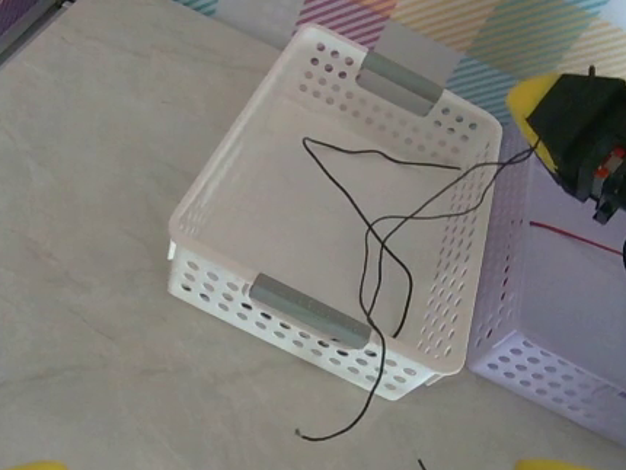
Measure the straight-line distance from point (155,344) to point (414,296). (Unit: centimetres) A rough figure will do. Digits only.

22

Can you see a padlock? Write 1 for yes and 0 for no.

0

Can you see a white basket? Write 1 for yes and 0 for no.

1

